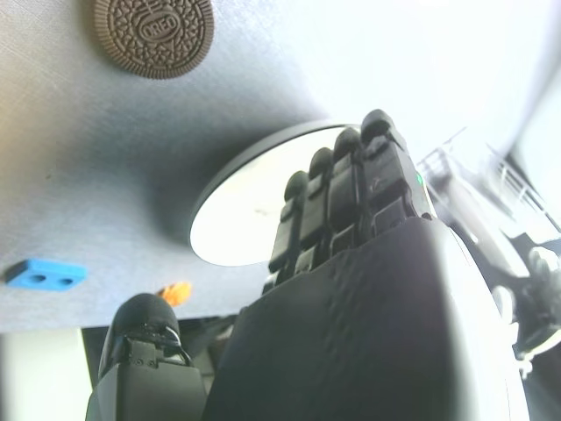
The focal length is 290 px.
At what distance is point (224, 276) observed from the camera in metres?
0.40

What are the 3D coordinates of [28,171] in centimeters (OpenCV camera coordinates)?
(-13.8, -2.7, 14.3)

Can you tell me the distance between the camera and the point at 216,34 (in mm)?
138

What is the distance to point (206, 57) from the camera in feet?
0.47

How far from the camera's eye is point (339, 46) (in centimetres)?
18.3

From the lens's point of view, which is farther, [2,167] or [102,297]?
[102,297]

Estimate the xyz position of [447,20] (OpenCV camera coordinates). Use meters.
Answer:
(0.113, -0.156, 0.218)

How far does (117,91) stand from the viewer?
135 millimetres

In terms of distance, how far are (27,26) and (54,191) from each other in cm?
9.0

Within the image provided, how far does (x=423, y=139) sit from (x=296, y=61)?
0.793 feet

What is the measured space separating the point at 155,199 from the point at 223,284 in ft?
0.79

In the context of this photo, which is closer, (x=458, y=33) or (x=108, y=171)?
(x=108, y=171)

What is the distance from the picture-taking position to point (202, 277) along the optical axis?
36.2 centimetres

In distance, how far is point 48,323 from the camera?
0.27 metres

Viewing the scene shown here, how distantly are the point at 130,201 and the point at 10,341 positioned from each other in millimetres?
436

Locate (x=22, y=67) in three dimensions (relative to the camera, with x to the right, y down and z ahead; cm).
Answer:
(-10.8, -6.1, 10.8)

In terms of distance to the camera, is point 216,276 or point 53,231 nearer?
point 53,231

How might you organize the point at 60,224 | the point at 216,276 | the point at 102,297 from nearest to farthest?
the point at 60,224
the point at 102,297
the point at 216,276

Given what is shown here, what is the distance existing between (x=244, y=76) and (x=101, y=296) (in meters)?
0.25

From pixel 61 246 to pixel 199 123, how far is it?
132 mm

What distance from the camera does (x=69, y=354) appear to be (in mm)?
483

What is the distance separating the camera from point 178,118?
164 mm

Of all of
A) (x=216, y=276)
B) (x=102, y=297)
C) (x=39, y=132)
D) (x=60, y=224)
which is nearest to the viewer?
(x=39, y=132)
